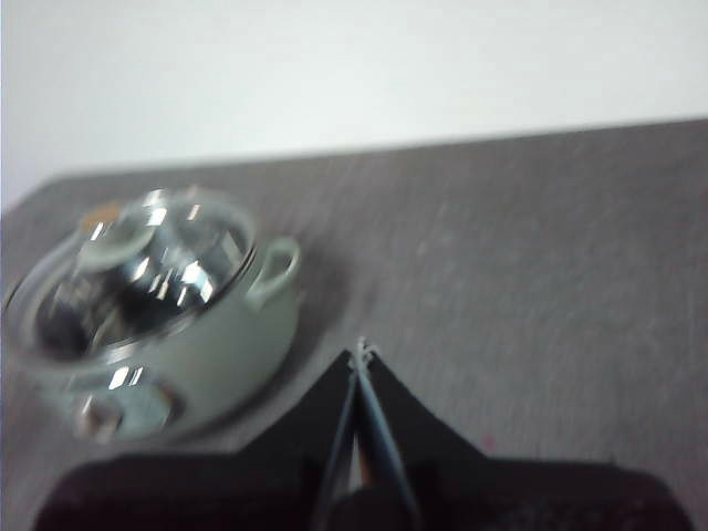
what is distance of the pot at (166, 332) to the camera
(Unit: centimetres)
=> about 38.3 cm
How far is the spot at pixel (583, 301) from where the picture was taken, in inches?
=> about 19.1 in
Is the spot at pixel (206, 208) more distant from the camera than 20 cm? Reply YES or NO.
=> YES
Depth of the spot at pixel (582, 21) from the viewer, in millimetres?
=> about 629 mm
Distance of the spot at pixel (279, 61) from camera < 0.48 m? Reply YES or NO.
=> NO
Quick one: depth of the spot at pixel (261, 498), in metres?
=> about 0.053 m
